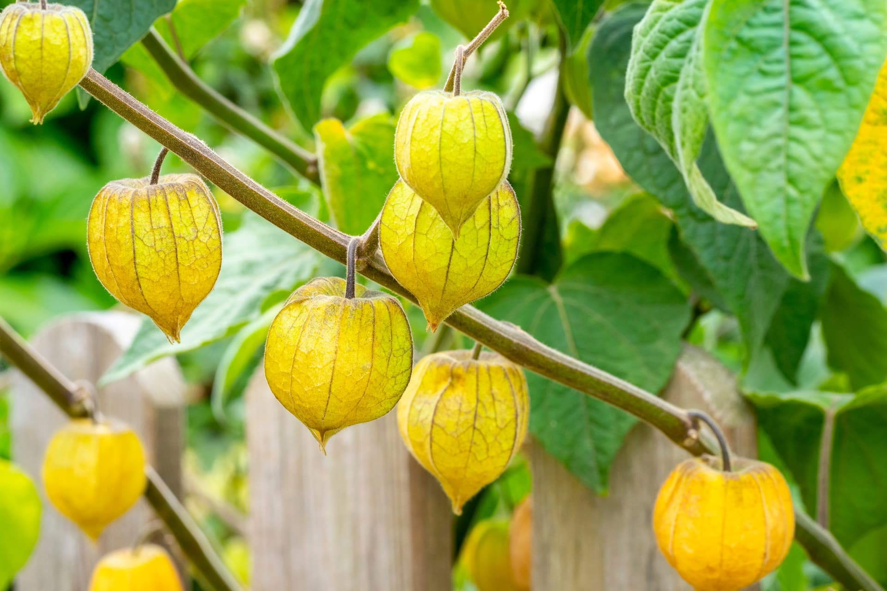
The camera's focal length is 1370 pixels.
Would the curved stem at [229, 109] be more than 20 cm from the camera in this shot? yes
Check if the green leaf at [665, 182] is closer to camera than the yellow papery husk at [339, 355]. no
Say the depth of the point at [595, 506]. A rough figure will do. 44 cm
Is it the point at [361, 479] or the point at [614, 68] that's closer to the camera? the point at [614, 68]
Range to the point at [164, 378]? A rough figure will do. 58 cm
